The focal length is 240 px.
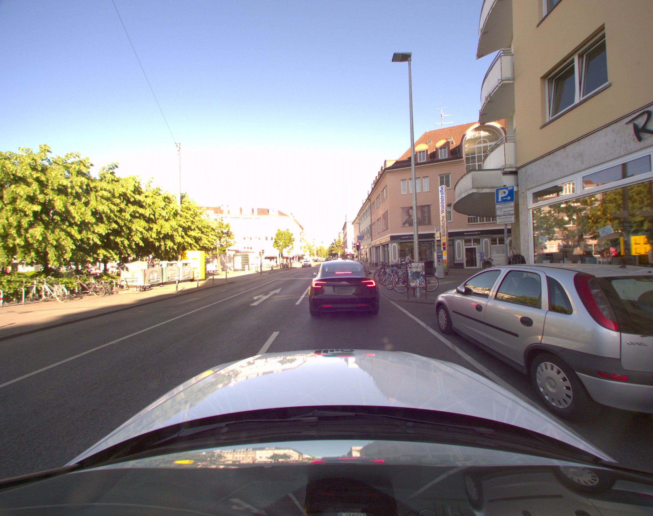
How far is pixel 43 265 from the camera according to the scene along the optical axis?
36.3ft

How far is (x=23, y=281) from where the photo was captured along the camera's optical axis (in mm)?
10162

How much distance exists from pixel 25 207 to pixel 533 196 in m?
18.6

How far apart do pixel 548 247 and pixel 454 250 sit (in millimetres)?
18455

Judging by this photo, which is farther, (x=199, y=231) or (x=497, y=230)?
(x=497, y=230)

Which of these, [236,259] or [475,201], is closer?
[475,201]

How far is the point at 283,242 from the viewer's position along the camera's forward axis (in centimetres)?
4411

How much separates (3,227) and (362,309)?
44.0 feet

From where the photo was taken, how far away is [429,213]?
25.9 metres

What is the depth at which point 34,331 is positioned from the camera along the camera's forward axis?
6.30m

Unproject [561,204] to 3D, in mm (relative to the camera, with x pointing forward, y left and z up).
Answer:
(8276, -7809, 1724)

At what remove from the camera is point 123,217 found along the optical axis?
1394 cm

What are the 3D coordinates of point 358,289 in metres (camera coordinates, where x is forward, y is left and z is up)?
(5.86, -0.67, -0.77)

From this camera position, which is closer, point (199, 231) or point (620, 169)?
point (620, 169)

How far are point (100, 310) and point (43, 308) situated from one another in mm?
2499

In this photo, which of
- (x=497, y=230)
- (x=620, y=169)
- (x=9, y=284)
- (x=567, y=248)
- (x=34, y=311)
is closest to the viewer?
(x=567, y=248)

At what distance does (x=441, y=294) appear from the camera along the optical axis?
500cm

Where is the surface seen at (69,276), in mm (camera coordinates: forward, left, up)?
(12501, 13373, -1002)

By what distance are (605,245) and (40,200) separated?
19.2 meters

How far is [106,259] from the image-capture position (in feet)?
43.7

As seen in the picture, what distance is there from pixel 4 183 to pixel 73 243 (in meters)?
3.19

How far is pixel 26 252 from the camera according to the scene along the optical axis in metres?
9.97

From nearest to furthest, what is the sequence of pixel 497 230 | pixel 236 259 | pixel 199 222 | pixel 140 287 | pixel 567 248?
pixel 567 248 < pixel 140 287 < pixel 199 222 < pixel 497 230 < pixel 236 259
